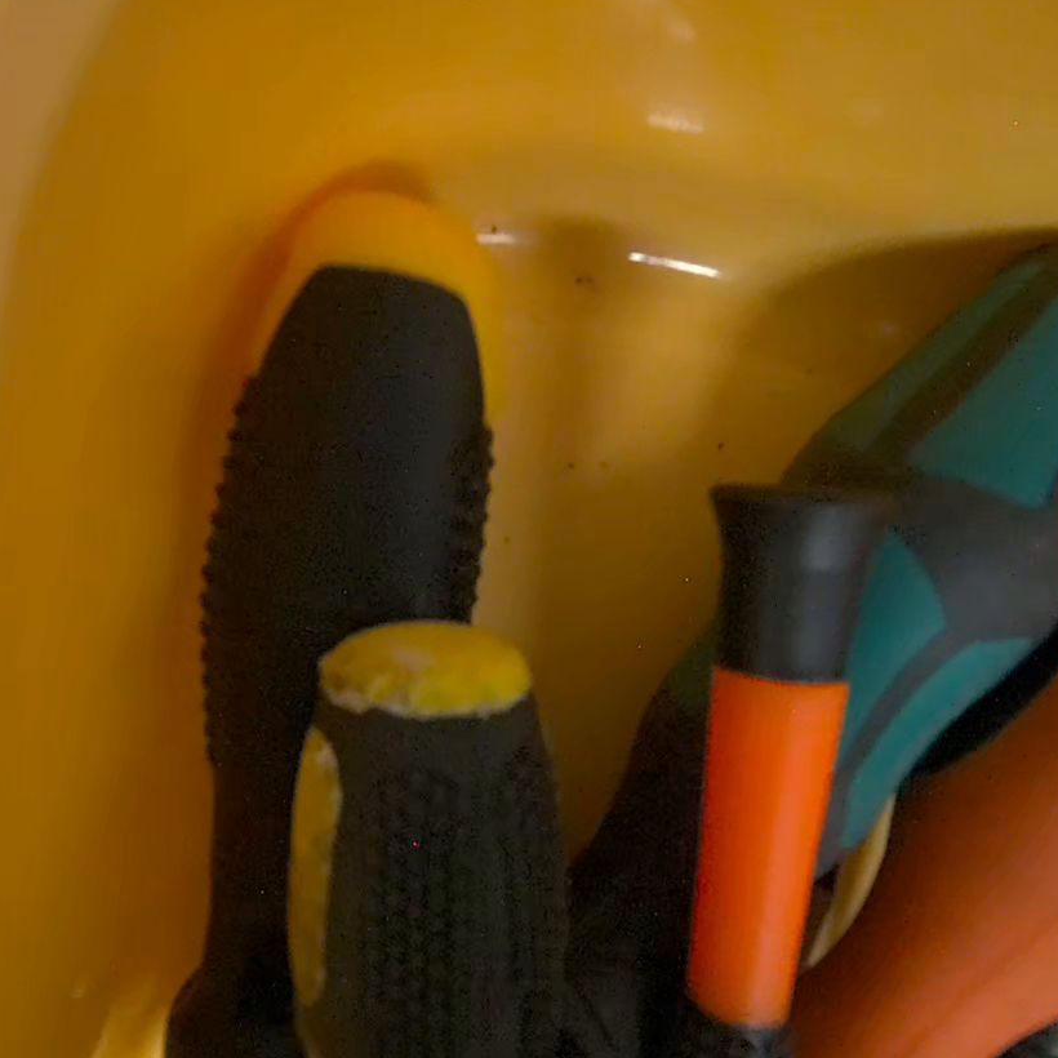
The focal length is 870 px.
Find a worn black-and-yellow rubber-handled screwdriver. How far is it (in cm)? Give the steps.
Location: (425, 919)
Opposite edges: (297, 1023), (558, 1023)
Span in pixels = 558 - 297 = 261 px
Physical span ≈ 2.2 cm
Depth = focal length · physical span / span in pixels = 870 · 2.2 / 261 = 7.3 cm
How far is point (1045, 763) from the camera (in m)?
0.088
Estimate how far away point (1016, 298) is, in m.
0.090
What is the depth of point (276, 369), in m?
0.081
